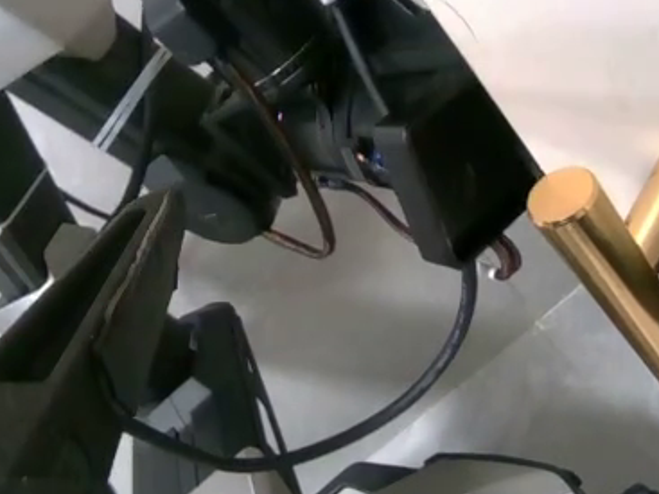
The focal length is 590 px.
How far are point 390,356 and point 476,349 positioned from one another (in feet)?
0.475

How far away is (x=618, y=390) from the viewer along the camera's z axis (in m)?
0.770

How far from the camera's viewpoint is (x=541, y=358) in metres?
0.876

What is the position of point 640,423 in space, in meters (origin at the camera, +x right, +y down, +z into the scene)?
(0.393, 0.223, 0.731)

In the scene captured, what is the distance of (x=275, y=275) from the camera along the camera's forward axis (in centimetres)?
75.9

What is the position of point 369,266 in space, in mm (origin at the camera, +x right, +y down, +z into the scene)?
(53, 26, 780)

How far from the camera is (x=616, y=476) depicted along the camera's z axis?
72.5 cm

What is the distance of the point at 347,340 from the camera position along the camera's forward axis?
0.850 m

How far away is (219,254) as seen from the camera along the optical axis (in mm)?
729

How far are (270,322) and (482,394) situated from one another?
366 mm

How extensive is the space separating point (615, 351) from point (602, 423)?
0.329 feet

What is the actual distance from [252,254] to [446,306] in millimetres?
296

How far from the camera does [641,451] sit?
714 mm

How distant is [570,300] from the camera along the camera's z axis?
885 millimetres

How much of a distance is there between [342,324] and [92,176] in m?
0.371

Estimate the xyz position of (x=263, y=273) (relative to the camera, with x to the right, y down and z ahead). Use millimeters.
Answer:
(-81, 33, 753)

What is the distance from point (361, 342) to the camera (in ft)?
2.818

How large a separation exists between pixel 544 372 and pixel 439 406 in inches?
7.63
